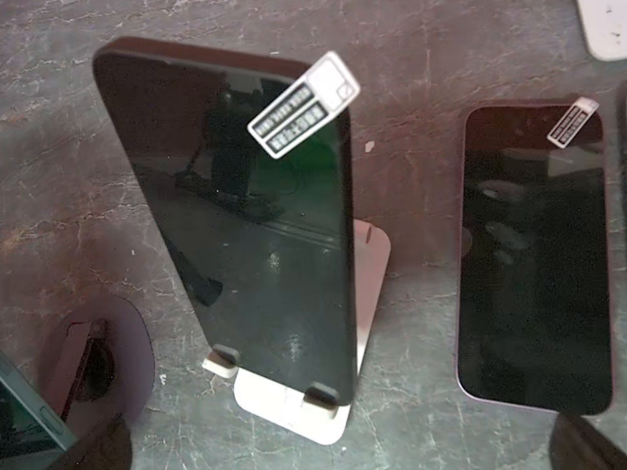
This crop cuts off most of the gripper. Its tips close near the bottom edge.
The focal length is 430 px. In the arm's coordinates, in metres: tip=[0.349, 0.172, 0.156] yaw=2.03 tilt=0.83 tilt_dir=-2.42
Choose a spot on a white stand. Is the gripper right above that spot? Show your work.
White stand: at (271, 400)
Where the gripper would land: (410, 392)
Offset right in the picture ≈ -0.075 m
Offset up in the picture ≈ -0.004 m
Picture right, in the arm's axes = (cos(yaw), sin(yaw)) = (cos(2.03), sin(2.03)) = (-0.443, 0.896)
Picture up, in the arm's axes = (-sin(yaw), cos(yaw)) = (-0.896, -0.443)
Move = offset right · picture right + offset up · picture up = -0.075 · (-0.443, 0.896) + (-0.004) · (-0.896, -0.443) = (0.037, -0.065) m
New position = tip + move = (0.349, 0.172) + (0.037, -0.065) = (0.386, 0.107) m
Distance to move = √(0.037² + (-0.065)²) = 0.075 m
Lined up (within 0.02 m)? 0.075 ≥ 0.02, so no
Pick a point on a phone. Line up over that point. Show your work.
Phone: at (534, 341)
Where the gripper would land: (410, 392)
Offset right in the picture ≈ 0.062 m
Offset up in the picture ≈ 0.024 m
Picture right, in the arm's axes = (cos(yaw), sin(yaw)) = (cos(2.03), sin(2.03)) = (-0.443, 0.896)
Picture up, in the arm's axes = (-sin(yaw), cos(yaw)) = (-0.896, -0.443)
Move = offset right · picture right + offset up · picture up = 0.062 · (-0.443, 0.896) + 0.024 · (-0.896, -0.443) = (-0.049, 0.045) m
New position = tip + move = (0.349, 0.172) + (-0.049, 0.045) = (0.300, 0.217) m
Distance to move = √((-0.049)² + 0.045²) = 0.067 m
Already lined up (within 0.02 m)? 0.067 ≥ 0.02, so no
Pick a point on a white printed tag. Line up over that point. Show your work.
White printed tag: at (325, 89)
Where the gripper would land: (410, 392)
Offset right in the picture ≈ 0.006 m (as if seen from straight overhead; perspective puts the point's pixel left of the landing spot)
Offset up in the picture ≈ 0.065 m
Picture right, in the arm's axes = (cos(yaw), sin(yaw)) = (cos(2.03), sin(2.03)) = (-0.443, 0.896)
Picture up, in the arm's axes = (-sin(yaw), cos(yaw)) = (-0.896, -0.443)
Move = offset right · picture right + offset up · picture up = 0.006 · (-0.443, 0.896) + 0.065 · (-0.896, -0.443) = (-0.061, -0.023) m
New position = tip + move = (0.349, 0.172) + (-0.061, -0.023) = (0.288, 0.149) m
Distance to move = √((-0.061)² + (-0.023)²) = 0.065 m
Already lined up (within 0.02 m)? 0.065 ≥ 0.02, so no
